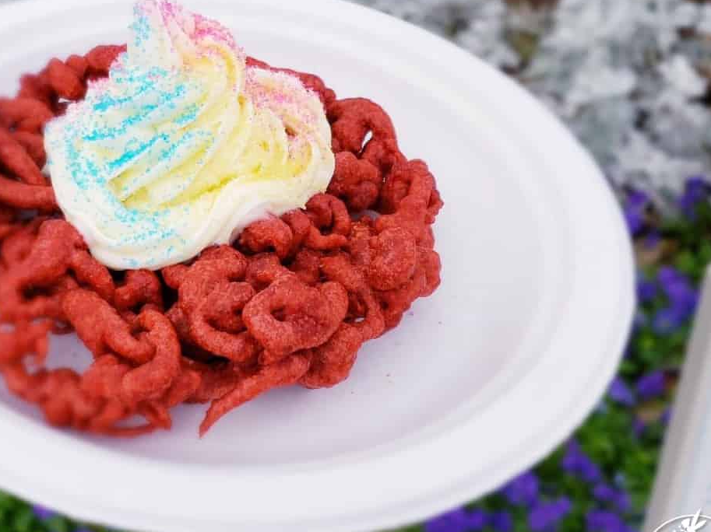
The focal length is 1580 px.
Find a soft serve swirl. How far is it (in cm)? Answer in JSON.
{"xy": [183, 145], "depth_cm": 44.5}
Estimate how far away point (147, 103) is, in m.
0.440
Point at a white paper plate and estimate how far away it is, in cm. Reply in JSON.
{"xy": [286, 441], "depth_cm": 44.2}
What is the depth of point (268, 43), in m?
0.465
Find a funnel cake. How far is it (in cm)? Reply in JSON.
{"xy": [174, 306], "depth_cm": 44.9}
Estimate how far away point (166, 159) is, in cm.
44.7
